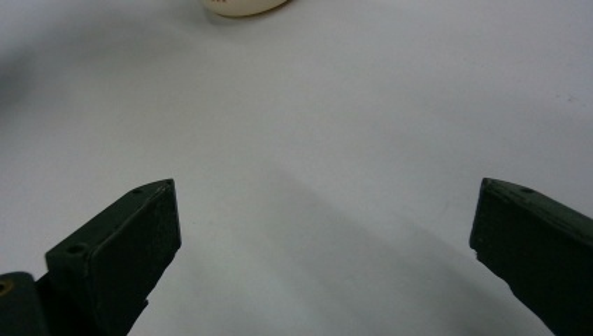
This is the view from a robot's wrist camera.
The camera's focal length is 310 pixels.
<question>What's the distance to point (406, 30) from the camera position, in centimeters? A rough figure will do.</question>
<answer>Roughly 19 cm.</answer>
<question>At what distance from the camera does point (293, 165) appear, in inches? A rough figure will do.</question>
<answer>6 in.</answer>
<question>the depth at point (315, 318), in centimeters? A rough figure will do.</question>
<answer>Maybe 12 cm.</answer>
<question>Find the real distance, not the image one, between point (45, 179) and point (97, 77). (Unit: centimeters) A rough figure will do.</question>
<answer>Straight line: 9 cm.</answer>
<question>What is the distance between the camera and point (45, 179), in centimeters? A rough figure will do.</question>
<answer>Close to 19 cm.</answer>
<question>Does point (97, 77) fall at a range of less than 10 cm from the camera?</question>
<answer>No</answer>
